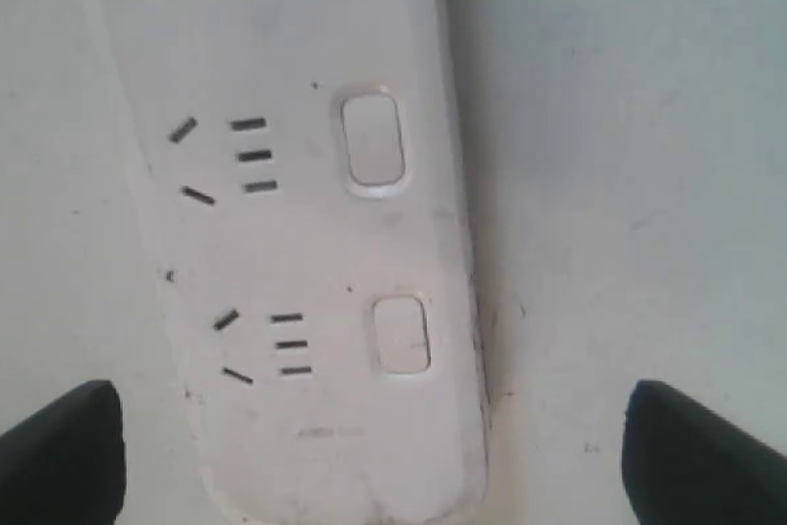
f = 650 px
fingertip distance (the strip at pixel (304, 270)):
3.6 centimetres
